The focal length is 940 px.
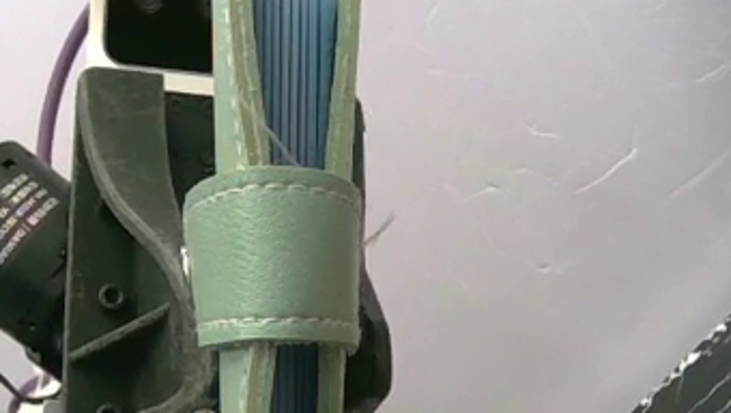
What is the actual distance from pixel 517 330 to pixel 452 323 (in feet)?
0.187

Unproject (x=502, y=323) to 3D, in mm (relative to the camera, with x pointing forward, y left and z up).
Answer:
(800, -117, -102)

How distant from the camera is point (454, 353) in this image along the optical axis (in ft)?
2.623

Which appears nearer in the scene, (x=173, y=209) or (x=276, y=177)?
(x=276, y=177)

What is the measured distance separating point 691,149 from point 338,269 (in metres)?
0.732

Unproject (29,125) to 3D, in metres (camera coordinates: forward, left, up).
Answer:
(0.738, 0.265, 0.062)

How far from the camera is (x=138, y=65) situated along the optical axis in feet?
0.927

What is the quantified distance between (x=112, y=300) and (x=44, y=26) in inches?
21.98

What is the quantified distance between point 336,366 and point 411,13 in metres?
0.662

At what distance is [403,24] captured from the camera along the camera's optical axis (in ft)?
2.493

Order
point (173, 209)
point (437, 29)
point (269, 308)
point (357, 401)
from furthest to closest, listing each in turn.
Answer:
point (437, 29)
point (173, 209)
point (357, 401)
point (269, 308)

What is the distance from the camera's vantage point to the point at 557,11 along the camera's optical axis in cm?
77.1

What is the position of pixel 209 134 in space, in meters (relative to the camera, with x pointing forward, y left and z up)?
(0.267, 0.044, 0.020)

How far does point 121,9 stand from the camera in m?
0.277

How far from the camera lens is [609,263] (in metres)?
0.803

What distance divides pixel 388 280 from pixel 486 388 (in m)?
0.131

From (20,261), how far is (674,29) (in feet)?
2.037

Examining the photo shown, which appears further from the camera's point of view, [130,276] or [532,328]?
[532,328]

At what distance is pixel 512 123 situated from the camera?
0.779 m

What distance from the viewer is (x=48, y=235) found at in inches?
12.08

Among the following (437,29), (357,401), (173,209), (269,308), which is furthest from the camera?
(437,29)

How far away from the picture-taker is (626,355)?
0.811 m

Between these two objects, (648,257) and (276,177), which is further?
(648,257)
